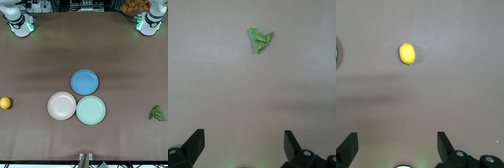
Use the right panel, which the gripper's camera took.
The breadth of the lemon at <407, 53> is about 66 mm.
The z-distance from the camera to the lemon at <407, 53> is 536 mm.
